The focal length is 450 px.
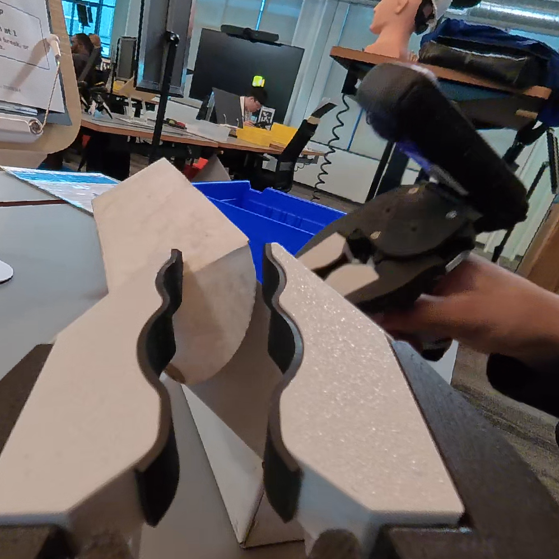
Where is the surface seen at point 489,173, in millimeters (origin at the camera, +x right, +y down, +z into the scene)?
(109, -54, 260)

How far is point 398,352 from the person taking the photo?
0.096m

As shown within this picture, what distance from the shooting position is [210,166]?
11.406 ft

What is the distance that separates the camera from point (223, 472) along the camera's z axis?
0.784 feet

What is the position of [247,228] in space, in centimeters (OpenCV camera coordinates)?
(-3.9, -5.1, 48.2)

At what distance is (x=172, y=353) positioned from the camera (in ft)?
0.345

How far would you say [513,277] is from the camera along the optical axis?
0.302 metres

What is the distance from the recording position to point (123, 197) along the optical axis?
0.191 metres

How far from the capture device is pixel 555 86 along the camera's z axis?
1611mm

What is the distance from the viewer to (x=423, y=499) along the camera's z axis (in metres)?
0.067

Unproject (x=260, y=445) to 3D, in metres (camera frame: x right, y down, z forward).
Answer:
(-0.009, 0.069, 0.180)

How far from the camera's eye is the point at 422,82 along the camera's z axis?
0.733 ft
